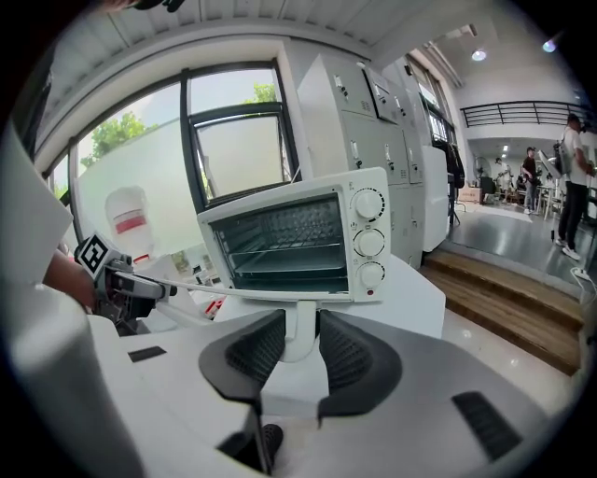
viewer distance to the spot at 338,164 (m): 0.75
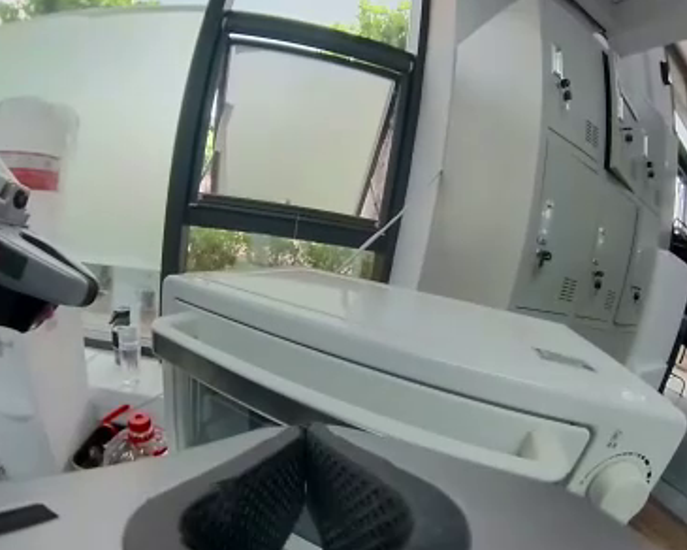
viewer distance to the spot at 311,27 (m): 1.03
